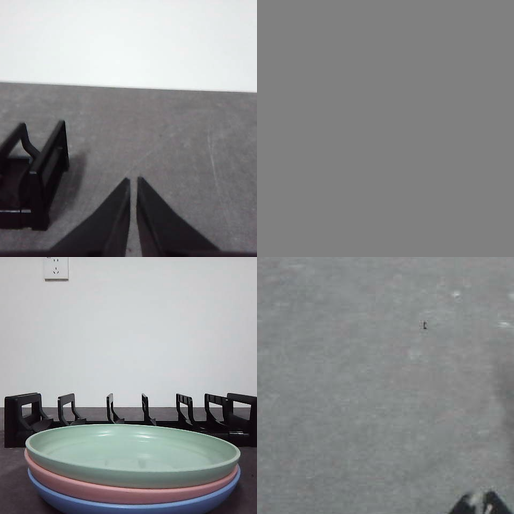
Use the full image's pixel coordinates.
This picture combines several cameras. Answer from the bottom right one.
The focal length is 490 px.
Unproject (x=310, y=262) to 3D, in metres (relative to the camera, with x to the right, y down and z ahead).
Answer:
(-0.086, -0.146, 0.618)

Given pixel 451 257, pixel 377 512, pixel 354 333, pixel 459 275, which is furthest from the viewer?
pixel 451 257

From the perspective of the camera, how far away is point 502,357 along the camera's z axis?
0.419 metres

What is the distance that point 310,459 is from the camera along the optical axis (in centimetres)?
31.9

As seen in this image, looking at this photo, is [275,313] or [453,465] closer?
[453,465]

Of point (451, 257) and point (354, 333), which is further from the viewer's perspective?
point (451, 257)

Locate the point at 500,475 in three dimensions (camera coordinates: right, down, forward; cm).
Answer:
(6.9, 5.5, 29.6)

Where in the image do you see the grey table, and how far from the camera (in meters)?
(342, 402), 0.369 meters

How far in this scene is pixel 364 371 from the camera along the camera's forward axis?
1.325ft

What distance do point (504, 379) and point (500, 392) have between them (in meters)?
0.020

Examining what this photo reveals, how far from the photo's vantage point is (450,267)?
23.93 inches

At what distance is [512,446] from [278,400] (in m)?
0.170

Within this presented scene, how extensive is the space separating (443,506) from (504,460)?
56 mm

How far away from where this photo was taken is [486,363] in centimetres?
41.0

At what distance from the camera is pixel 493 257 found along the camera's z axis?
0.640 m

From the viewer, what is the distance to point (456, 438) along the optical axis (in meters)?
0.328

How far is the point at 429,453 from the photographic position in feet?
1.040

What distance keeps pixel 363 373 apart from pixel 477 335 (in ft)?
0.393
